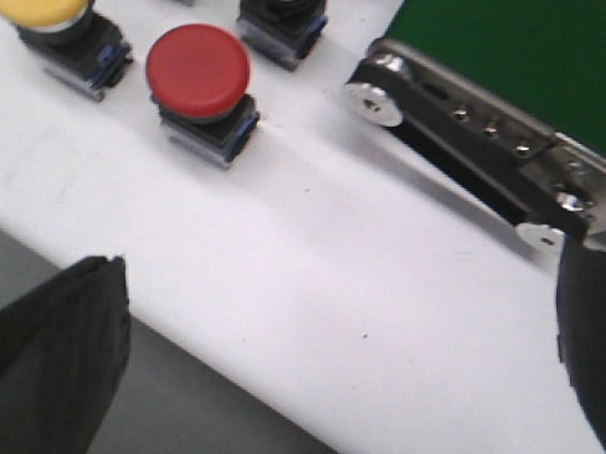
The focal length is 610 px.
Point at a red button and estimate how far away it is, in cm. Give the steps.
Location: (196, 65)
Edge pixels: (147, 71), (248, 71)
Size in the image = 248 − 147 = 101 px
Real size ≈ 3.7 cm
Distance from the camera = focal length × real size / size in the image = 610 × 3.7 / 101 = 22.3 cm
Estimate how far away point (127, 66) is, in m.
0.303
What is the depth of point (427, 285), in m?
0.286
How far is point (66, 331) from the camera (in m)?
0.079
